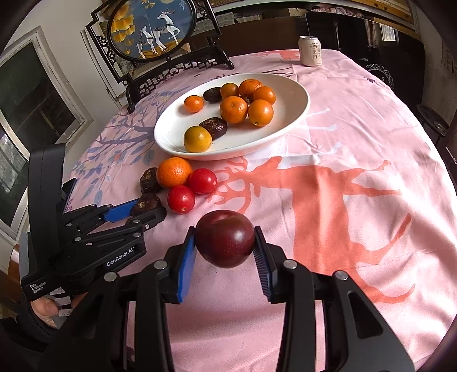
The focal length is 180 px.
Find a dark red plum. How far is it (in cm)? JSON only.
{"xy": [224, 237], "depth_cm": 10.1}
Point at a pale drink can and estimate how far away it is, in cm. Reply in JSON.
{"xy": [309, 51], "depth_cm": 32.3}
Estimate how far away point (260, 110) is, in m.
0.214
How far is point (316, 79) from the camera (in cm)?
29.1
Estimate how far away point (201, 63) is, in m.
0.501
